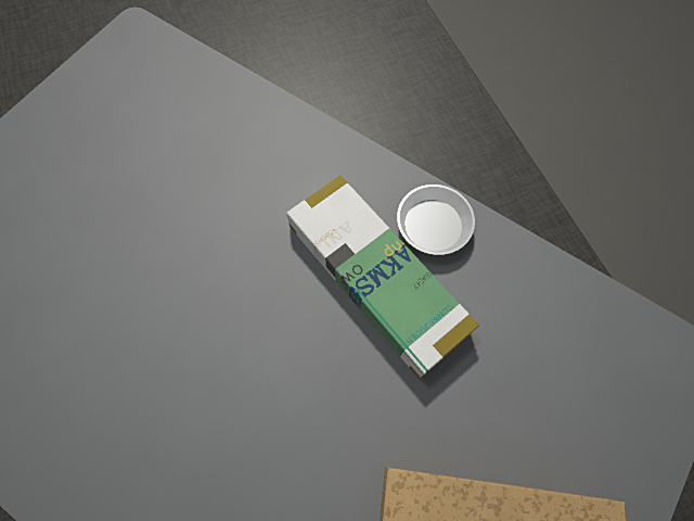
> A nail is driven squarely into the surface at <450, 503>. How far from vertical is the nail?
0°.
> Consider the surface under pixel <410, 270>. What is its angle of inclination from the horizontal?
0°.
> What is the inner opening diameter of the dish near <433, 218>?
2 inches.
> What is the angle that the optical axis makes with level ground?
69°.
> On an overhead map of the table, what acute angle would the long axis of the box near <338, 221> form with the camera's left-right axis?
51°.
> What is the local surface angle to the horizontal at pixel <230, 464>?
0°.
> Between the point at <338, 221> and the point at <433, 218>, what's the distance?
3 inches.
